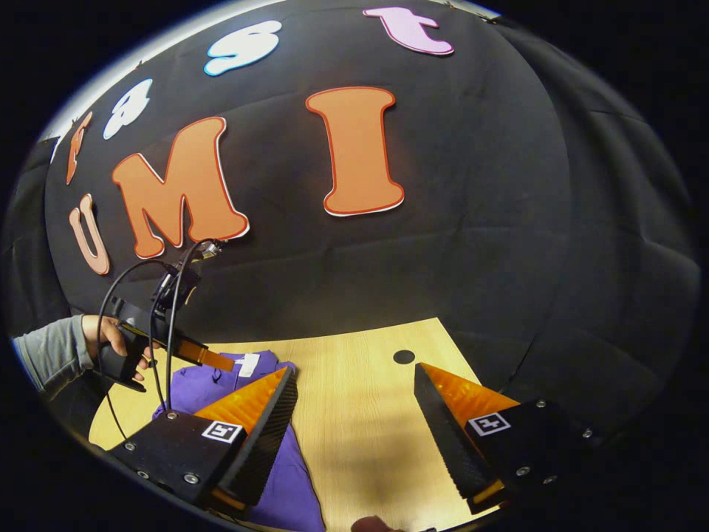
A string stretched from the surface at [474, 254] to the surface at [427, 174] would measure 26.2 cm.
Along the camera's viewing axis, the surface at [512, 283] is 59.6 cm out.
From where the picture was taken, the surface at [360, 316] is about 63.5 cm away.
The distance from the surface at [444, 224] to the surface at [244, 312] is 55.8 cm.
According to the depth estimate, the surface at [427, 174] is 42.4 cm from the camera.
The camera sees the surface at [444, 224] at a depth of 49.4 cm.
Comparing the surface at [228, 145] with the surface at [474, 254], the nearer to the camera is the surface at [228, 145].
